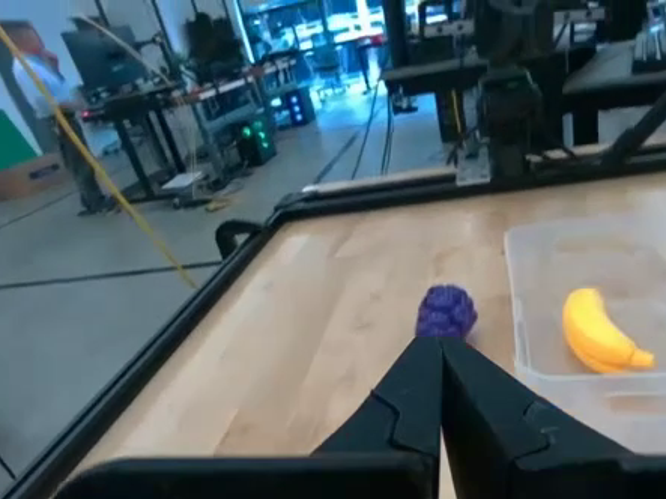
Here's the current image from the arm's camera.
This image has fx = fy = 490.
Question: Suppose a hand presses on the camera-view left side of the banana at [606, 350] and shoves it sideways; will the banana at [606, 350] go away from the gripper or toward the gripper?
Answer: away from the gripper

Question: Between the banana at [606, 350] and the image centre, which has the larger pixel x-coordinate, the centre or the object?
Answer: the object

